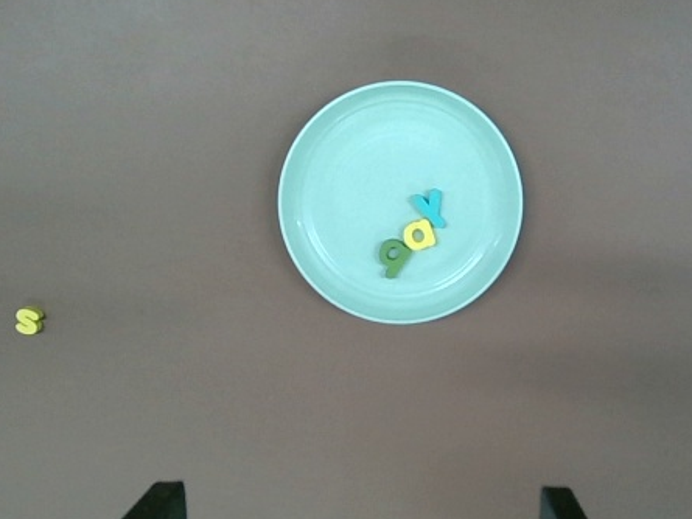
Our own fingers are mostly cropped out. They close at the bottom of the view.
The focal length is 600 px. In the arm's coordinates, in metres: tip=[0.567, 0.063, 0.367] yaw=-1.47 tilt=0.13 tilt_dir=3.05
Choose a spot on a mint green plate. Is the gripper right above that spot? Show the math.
Mint green plate: at (392, 142)
Spot straight below the gripper: (400, 249)
Offset right in the image ≈ -0.005 m
Offset up in the image ≈ 0.090 m
Image right, in the arm's axes = (cos(yaw), sin(yaw)) = (cos(-1.47), sin(-1.47)) = (0.101, -0.995)
Image up, in the arm's axes = (-sin(yaw), cos(yaw)) = (0.995, 0.101)
Move = offset right · image right + offset up · image up = -0.005 · (0.101, -0.995) + 0.090 · (0.995, 0.101) = (0.089, 0.014) m
New position = tip + move = (0.567, 0.063) + (0.089, 0.014) = (0.656, 0.077) m
Length of the move = √(0.089² + 0.014²) = 0.090 m
Lined up (within 0.02 m)? 0.090 ≥ 0.02, so no
